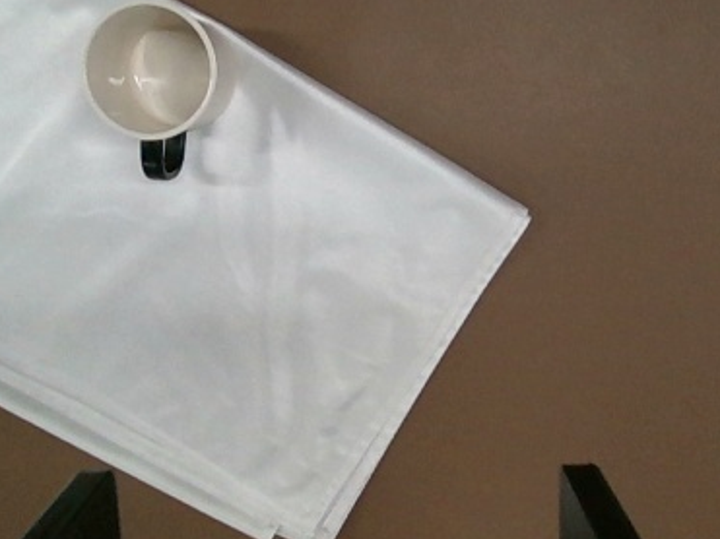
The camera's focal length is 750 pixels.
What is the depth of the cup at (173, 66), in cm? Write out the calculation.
Actual span ≈ 10.4 cm
Opposite edges: (111, 123), (208, 35)
Apparent span = √((208 - 111)² + (123 - 35)²) = 131 px
Distance from the camera = focal length × actual span / apparent span = 750 × 10.4 / 131 = 59.5 cm
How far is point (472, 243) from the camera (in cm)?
60.7
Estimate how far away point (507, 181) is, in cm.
60.5
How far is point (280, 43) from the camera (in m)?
0.594
